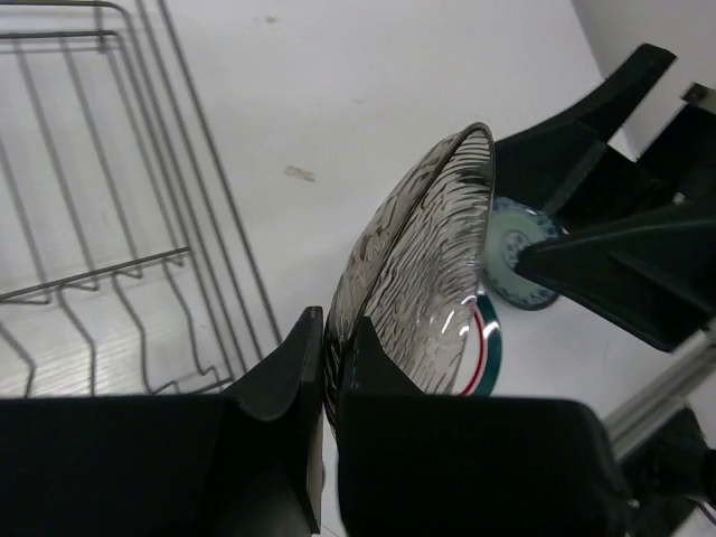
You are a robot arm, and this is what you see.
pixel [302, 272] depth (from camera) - 411 millimetres
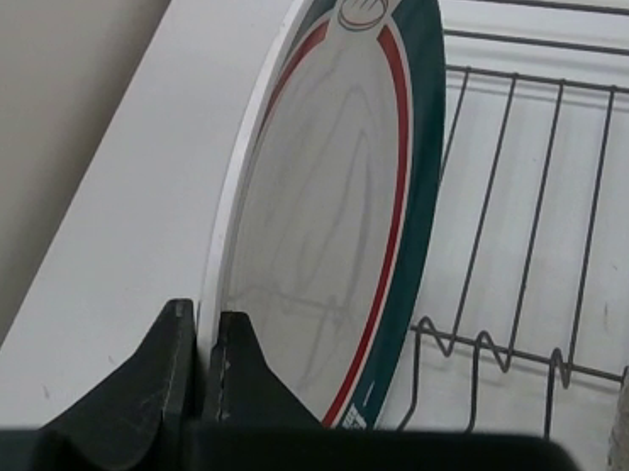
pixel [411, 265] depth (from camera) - 265 millimetres
